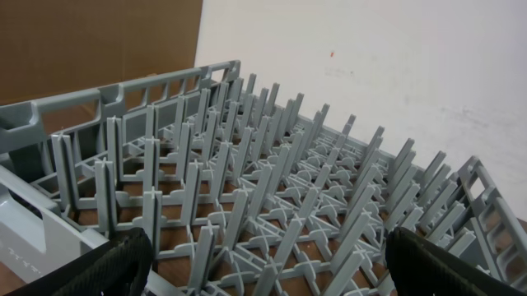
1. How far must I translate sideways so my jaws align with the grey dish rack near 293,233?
Right: 24 millimeters.
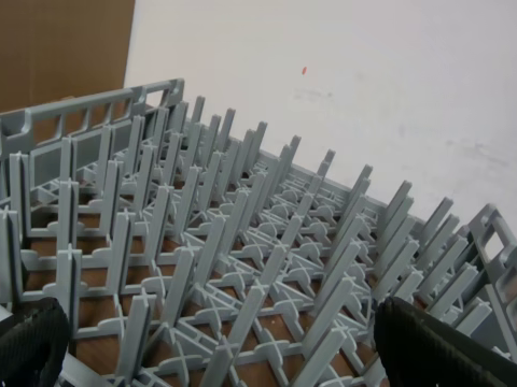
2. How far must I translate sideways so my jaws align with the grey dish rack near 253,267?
Right: 38 millimeters.
